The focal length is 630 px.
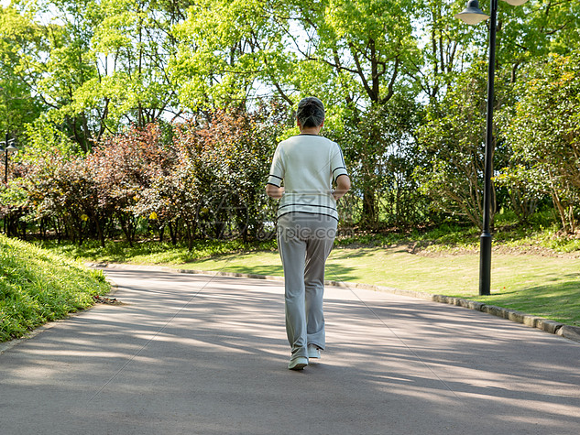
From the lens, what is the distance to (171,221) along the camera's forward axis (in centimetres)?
2569

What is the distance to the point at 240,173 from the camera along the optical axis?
24551 mm

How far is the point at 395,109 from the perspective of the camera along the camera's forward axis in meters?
25.1

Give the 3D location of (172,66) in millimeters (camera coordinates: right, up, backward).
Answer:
(-5413, 6973, -28848)

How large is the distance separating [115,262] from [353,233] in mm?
9953

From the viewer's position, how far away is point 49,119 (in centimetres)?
3853

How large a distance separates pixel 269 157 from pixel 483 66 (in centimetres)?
893

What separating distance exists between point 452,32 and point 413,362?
72.7ft

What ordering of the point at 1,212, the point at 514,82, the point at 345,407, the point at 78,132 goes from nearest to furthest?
the point at 345,407 → the point at 514,82 → the point at 1,212 → the point at 78,132

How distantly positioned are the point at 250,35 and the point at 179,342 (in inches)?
932

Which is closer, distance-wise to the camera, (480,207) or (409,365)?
(409,365)

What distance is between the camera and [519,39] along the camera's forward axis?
81.0 ft

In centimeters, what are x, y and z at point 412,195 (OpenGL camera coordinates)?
(478, 86, -2463)

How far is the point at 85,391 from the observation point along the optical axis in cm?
453

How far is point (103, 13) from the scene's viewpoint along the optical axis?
38244 millimetres

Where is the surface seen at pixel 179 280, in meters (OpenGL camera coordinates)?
(-2.89, -1.65, -16.33)

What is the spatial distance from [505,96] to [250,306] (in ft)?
46.9

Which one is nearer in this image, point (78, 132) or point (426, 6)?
point (426, 6)

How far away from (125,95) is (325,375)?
30.9 meters

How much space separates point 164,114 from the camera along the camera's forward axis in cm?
4376

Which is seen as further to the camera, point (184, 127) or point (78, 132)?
point (78, 132)

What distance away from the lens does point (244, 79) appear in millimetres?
27350

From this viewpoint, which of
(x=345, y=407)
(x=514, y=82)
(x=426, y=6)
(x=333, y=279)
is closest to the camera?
(x=345, y=407)
